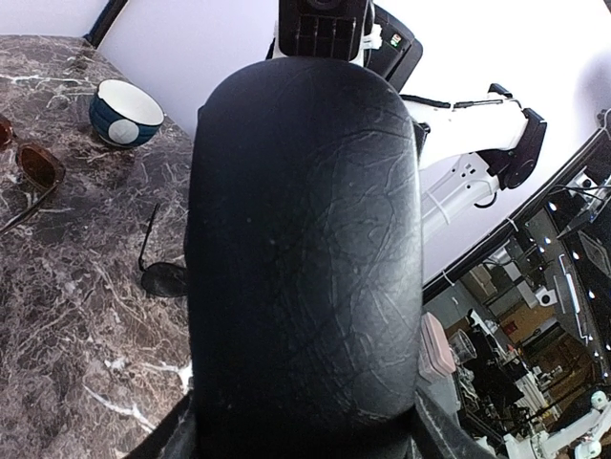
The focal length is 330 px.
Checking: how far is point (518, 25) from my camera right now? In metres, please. I'd say 0.482 metres.
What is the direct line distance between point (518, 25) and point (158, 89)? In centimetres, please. approx 80.1 centimetres
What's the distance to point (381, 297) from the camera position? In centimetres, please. The depth is 7.2 centimetres.
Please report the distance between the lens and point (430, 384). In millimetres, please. The camera is 629 millimetres from point (430, 384).
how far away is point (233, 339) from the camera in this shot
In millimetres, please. 72 millimetres.
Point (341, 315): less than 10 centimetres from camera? yes
